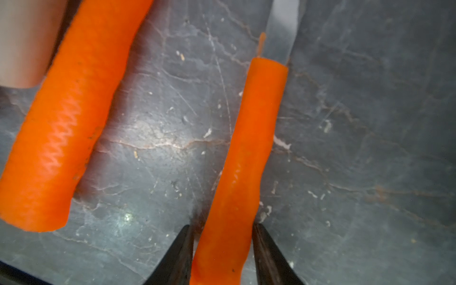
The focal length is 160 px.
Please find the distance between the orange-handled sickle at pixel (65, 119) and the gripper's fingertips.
It measures 9.3 centimetres.

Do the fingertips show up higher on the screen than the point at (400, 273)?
Yes.

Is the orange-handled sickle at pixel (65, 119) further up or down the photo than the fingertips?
In the photo, the orange-handled sickle at pixel (65, 119) appears further up.

